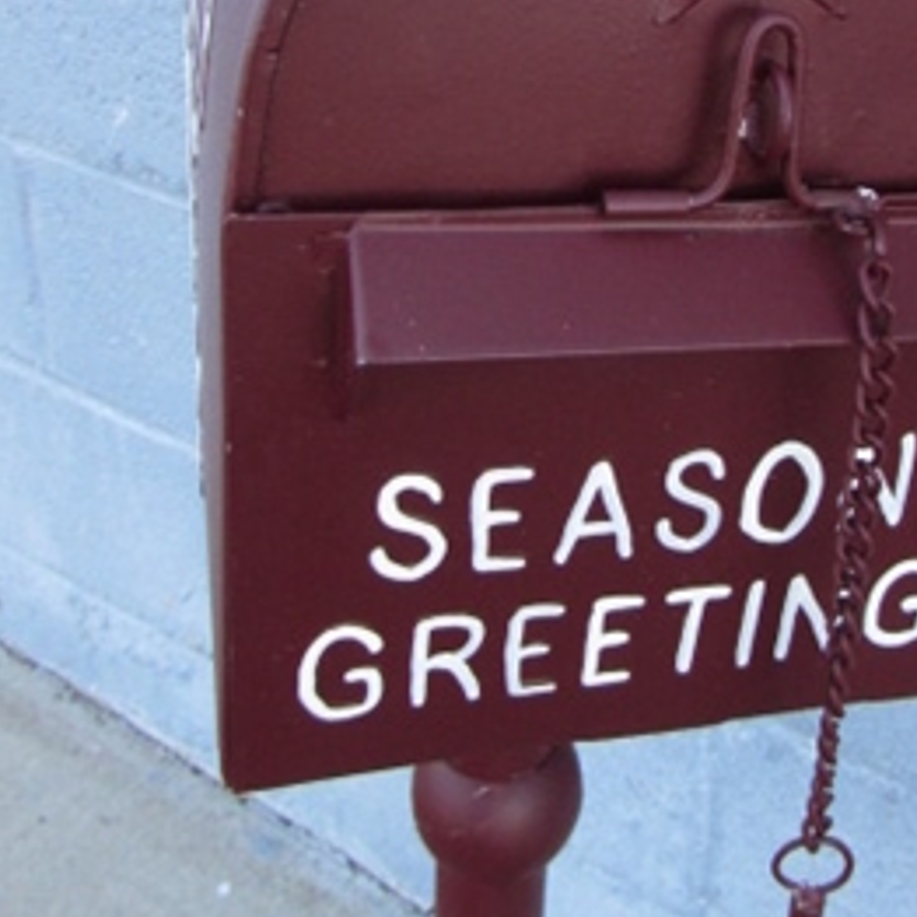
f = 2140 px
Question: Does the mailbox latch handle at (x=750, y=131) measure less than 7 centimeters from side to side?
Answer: yes

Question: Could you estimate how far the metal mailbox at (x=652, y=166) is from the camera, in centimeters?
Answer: 45 centimeters

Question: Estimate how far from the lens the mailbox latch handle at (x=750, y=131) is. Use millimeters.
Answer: 453 millimeters

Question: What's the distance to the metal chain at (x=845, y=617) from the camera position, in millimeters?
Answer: 487 millimeters

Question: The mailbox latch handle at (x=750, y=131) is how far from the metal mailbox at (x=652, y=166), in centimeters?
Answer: 2 centimeters

